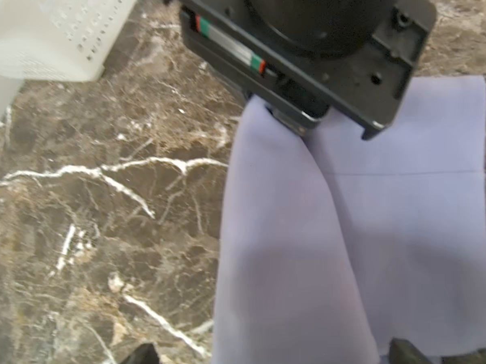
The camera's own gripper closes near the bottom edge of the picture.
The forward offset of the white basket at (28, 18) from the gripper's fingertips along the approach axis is 0.21 m.
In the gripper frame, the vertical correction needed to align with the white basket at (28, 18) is 0.11 m up.
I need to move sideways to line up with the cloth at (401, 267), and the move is 0.07 m to the right.
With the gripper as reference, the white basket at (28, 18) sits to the left.
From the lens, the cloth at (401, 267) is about 0.16 m away.
